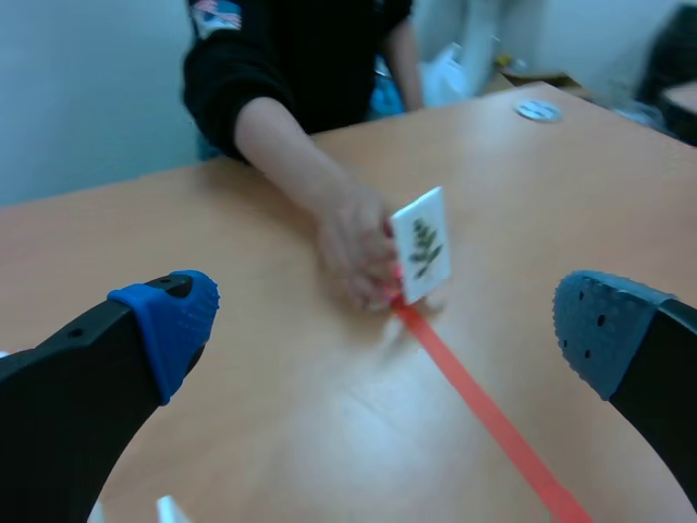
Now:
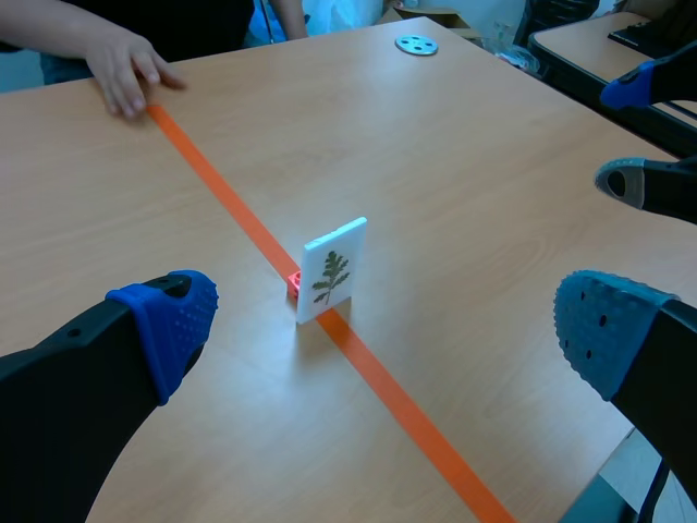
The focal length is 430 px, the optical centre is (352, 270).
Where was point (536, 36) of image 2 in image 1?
[667, 93]
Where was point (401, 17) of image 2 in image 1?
[512, 84]
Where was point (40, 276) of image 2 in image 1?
hidden
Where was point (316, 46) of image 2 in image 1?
[436, 116]
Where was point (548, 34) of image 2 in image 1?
[682, 90]
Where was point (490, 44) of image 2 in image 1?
[605, 101]
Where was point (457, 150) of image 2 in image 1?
[587, 215]
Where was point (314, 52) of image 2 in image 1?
[434, 122]
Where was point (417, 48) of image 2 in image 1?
[538, 114]
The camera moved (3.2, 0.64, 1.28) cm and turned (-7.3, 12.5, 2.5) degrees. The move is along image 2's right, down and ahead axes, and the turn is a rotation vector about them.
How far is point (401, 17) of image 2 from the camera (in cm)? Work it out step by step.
Match in image 1: (512, 84)
Lens distortion: small
Without the rotation = (512, 84) rotated by (7.3, -12.5, -2.5) degrees = (409, 22)
Parallax in x = 409 - 401 = 8 px, too small to triangulate
Estimated depth ≈ 210.5 cm
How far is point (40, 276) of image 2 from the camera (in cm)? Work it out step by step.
Match in image 1: hidden, so can't triangulate
Estimated depth ≈ 35.6 cm
